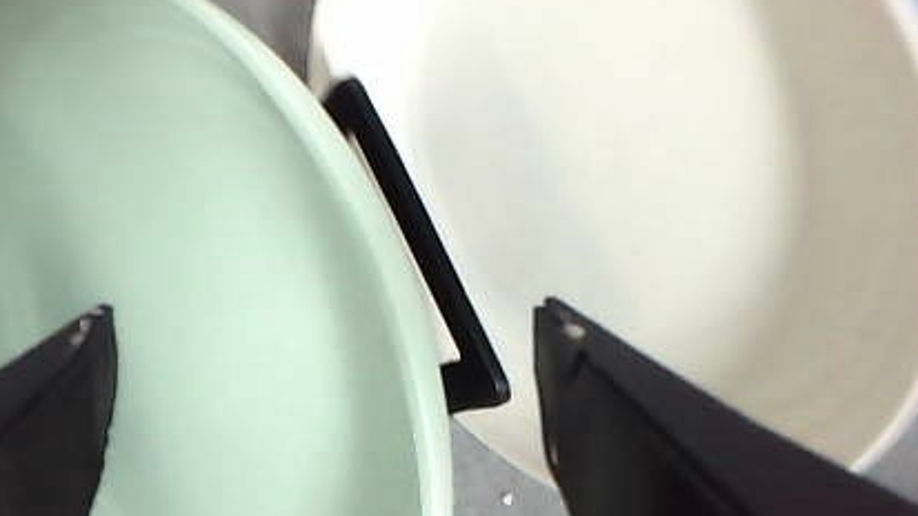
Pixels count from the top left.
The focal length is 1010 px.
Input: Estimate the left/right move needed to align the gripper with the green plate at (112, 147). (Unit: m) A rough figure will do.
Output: Left 0.06 m
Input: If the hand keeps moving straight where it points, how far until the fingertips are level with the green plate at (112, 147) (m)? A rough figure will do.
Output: Roughly 0.13 m
